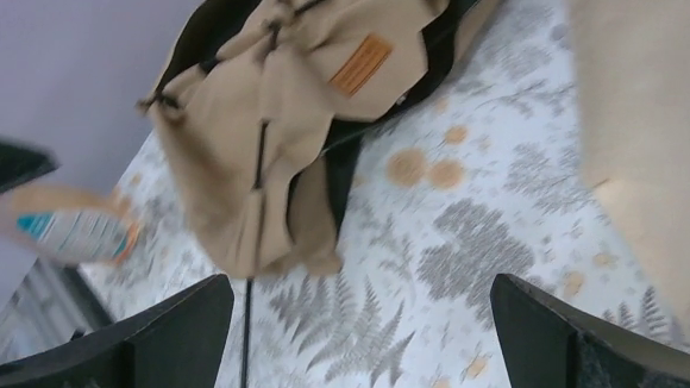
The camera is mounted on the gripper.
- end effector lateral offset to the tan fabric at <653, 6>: right: 240 mm
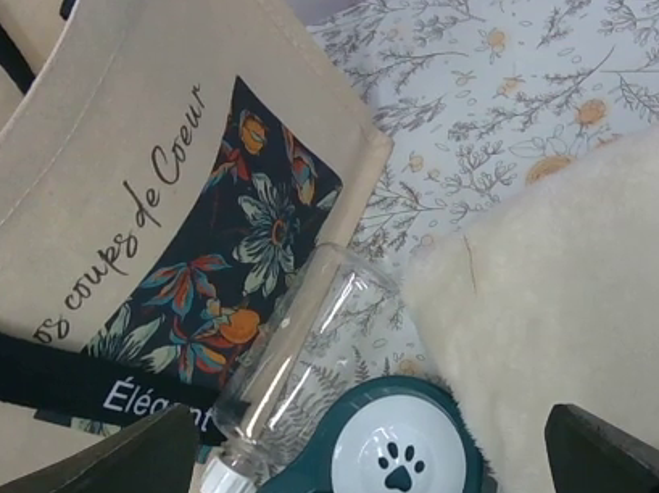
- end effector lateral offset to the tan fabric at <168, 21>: left: 94 mm
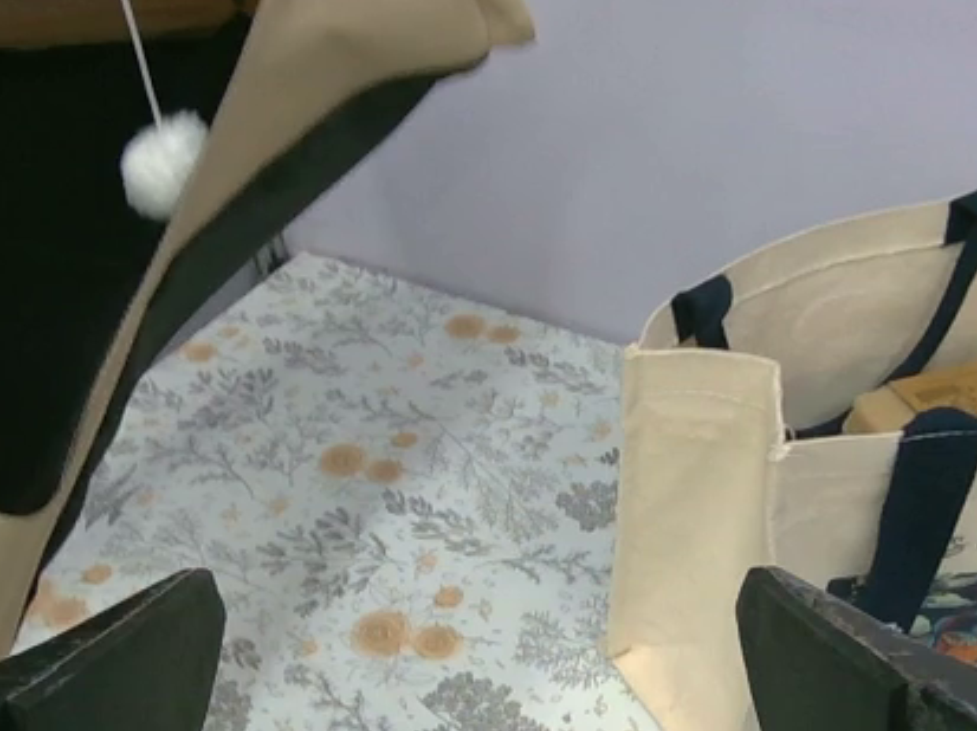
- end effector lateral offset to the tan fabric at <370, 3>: left: 37 mm
